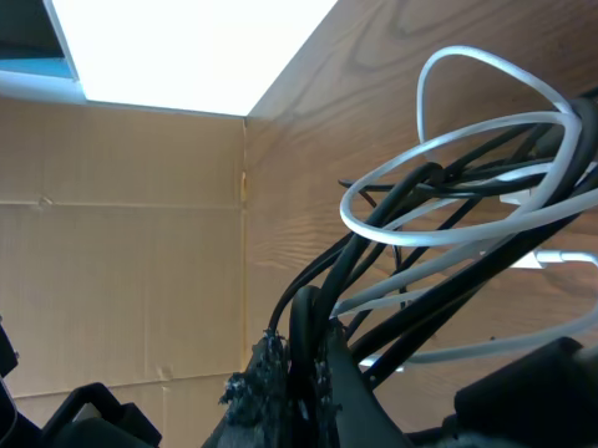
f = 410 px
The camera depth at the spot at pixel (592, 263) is twenty-two centimetres.
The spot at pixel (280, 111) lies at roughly seventy-one centimetres from the camera.
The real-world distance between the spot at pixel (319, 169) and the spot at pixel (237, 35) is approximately twenty-five centimetres.
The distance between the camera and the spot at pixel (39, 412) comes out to seventy-nine centimetres.
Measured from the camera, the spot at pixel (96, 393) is nineteen centimetres away.
